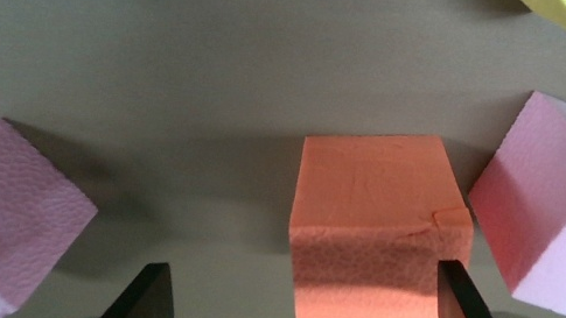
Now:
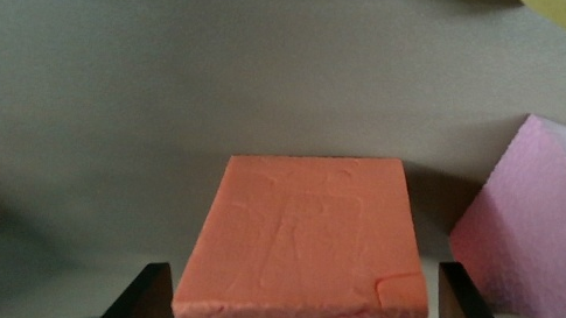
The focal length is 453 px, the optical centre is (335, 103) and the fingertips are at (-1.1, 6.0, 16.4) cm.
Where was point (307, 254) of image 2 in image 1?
[380, 198]
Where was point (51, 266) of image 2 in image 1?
[153, 235]
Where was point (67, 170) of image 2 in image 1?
[172, 152]
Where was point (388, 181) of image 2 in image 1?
[430, 150]
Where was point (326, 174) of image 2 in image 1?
[382, 147]
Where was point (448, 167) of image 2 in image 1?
[471, 138]
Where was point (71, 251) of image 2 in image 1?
[171, 221]
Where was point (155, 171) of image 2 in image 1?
[243, 151]
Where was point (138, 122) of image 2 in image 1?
[230, 112]
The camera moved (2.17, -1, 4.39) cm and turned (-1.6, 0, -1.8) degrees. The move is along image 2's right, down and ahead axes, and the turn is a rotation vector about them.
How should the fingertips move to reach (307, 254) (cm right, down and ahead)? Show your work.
Same point in image 1: (380, 198)
Lens distortion: small
Without the rotation = (380, 198) rotated by (1.6, 0, 1.8) degrees = (377, 186)
Shift in x = 377 - 307 = 70 px
Pixels from centre = 377 - 335 = 42 px
Depth = (focal length * move right - pixels from centre * move ahead) / shift = (453 * 2.17 - 42 * 4.39) / 70 = (983.01 - 184.38) / 70 = 798.63 / 70 = 11.4 cm
Right of the camera = (x - centre x) * depth / focal length = (307 - 335) * 11.4 / 453 = -0.7 cm
Down from the camera = (y - centre y) * depth / focal length = (254 - 103) * 11.4 / 453 = 3.8 cm
From the fingertips = (right, down, depth) - fingertips = (-0.7, 3.8, 11.4) - (-1.1, 6.0, 16.4) = (0.4, -2.2, -5.0) cm
Is that point where the fingertips would close? no
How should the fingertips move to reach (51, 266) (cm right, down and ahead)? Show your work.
Same point in image 1: (153, 235)
Lens distortion: small
Without the rotation = (153, 235) rotated by (1.6, 0, 1.8) degrees = (151, 216)
Shift in x = 151 - 51 = 100 px
Pixels from centre = 151 - 335 = -184 px
Depth = (focal length * move right - pixels from centre * move ahead) / shift = (453 * 2.17 - (-184) * 4.39) / 100 = (983.01 - (-807.76)) / 100 = 1790.77 / 100 = 17.9 cm
Right of the camera = (x - centre x) * depth / focal length = (51 - 335) * 17.9 / 453 = -11.2 cm
Down from the camera = (y - centre y) * depth / focal length = (266 - 103) * 17.9 / 453 = 6.4 cm
From the fingertips = (right, down, depth) - fingertips = (-11.2, 6.4, 17.9) - (-1.1, 6.0, 16.4) = (-10.1, 0.4, 1.5) cm
Is that point where the fingertips would close? no
